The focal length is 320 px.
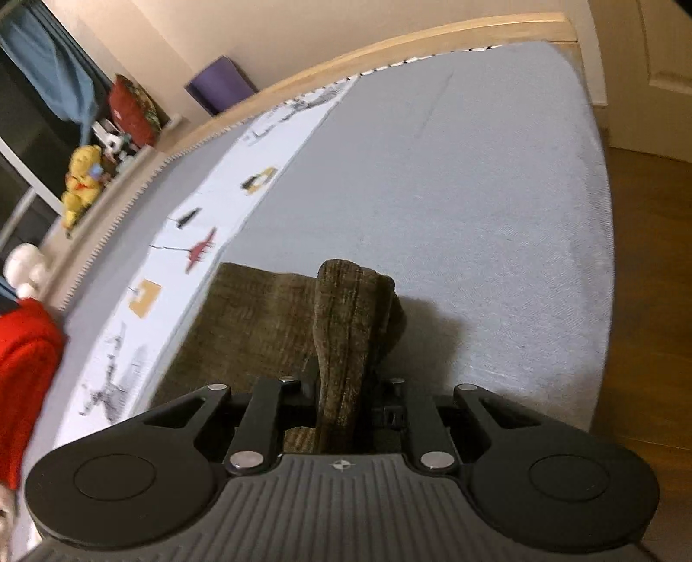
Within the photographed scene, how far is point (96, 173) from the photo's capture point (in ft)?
3.712

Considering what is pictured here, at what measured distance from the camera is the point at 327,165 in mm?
373

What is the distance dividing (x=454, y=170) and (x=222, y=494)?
27.5 centimetres

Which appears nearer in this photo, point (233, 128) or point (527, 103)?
point (527, 103)

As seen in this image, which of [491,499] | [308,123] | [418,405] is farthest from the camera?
[308,123]

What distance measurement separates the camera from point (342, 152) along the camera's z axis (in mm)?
373

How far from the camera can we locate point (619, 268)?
0.136 metres

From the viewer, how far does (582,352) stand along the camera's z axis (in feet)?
0.421

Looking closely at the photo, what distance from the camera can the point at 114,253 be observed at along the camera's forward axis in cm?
84.3

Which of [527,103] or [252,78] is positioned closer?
[527,103]

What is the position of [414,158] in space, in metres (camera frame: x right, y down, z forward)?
(0.071, -0.129, 0.290)

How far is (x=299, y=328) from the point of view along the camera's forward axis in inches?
8.77

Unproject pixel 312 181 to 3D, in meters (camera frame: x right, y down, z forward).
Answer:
(-0.035, -0.129, 0.366)

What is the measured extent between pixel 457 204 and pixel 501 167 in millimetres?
55

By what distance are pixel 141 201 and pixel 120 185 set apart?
9.30 inches

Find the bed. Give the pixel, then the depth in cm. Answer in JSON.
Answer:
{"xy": [454, 182], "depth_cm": 24.3}

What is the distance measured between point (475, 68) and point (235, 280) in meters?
0.426

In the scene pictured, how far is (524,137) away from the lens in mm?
231
